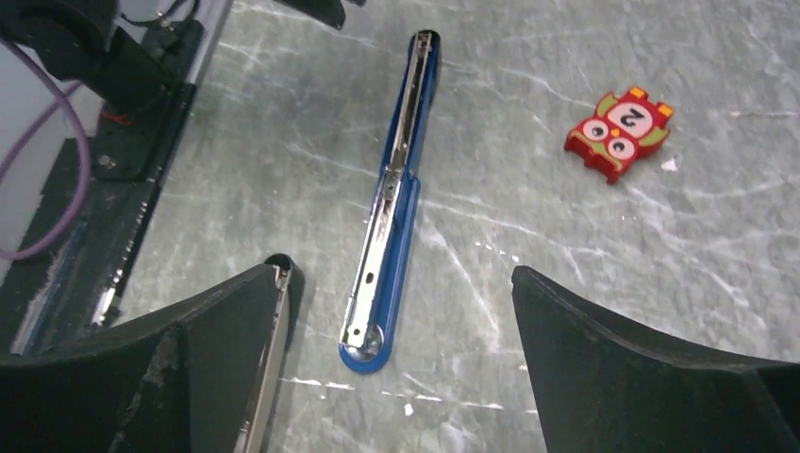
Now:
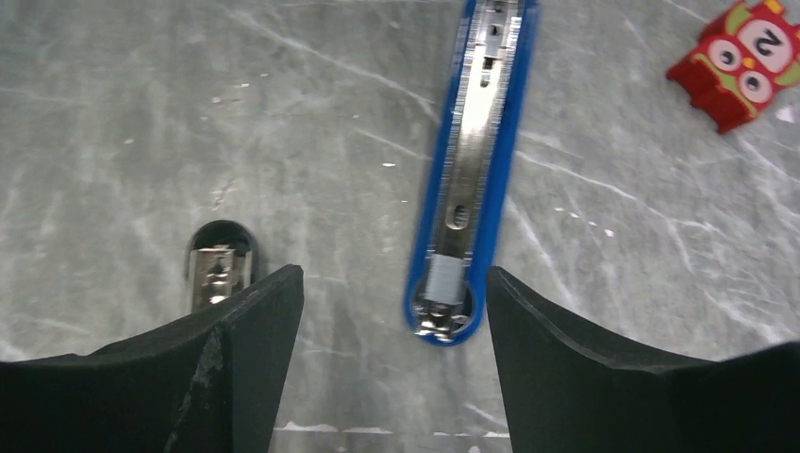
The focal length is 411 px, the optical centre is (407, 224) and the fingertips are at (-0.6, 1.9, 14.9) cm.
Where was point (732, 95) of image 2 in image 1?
[601, 156]
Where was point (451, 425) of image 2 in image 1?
[393, 387]
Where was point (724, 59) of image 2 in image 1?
[594, 133]
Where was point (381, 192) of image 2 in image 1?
[360, 237]
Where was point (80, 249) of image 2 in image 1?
[201, 274]
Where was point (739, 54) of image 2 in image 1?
[607, 128]
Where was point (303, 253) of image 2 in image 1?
[312, 274]
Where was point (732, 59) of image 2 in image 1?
[602, 132]
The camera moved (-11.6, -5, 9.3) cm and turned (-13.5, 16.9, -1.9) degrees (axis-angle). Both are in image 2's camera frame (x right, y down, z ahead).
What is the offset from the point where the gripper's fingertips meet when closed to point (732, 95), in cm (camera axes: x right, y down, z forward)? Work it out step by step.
Match in image 1: (601, 156)
Lens distortion: small
Corrected for the turn = (601, 156) rotated by (13.5, -16.9, 1.9) degrees = (478, 66)
Disparity in x = 478 − 732 = -254 px
Pixels from centre = 478 − 407 = 71 px
Depth = (focal length × move right − pixels from centre × move ahead) / disparity = (411 × (-11.6) − 71 × 9.3) / (-254) = (-4767.6 − 660.3) / (-254) = -5427.9 / (-254) = 21.4 cm
Right of the camera ≈ 17.2 cm
Down from the camera ≈ -6.8 cm
From the fingertips = (right, down, depth) − fingertips = (17.2, -6.8, 21.4) − (-0.6, 1.9, 14.9) = (17.8, -8.7, 6.5) cm
Between the fingers? no
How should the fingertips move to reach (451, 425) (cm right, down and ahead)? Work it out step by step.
Match in image 1: (393, 387)
Lens distortion: small
Corrected for the turn = (393, 387) rotated by (13.5, -16.9, 1.9) degrees = (267, 285)
Disparity in x = 267 − 451 = -184 px
Pixels from centre = 267 − 407 = -140 px
Depth = (focal length × move right − pixels from centre × move ahead) / disparity = (411 × (-11.6) − (-140) × 9.3) / (-184) = (-4767.6 − (-1302)) / (-184) = -3465.6 / (-184) = 18.8 cm
Right of the camera = (x − centre x) × depth / focal length = (451 − 407) × 18.8 / 411 = 2.0 cm
Down from the camera = (y − centre y) × depth / focal length = (425 − 224) × 18.8 / 411 = 9.2 cm
From the fingertips = (right, down, depth) − fingertips = (2.0, 9.2, 18.8) − (-0.6, 1.9, 14.9) = (2.6, 7.3, 3.9) cm
Between the fingers? no
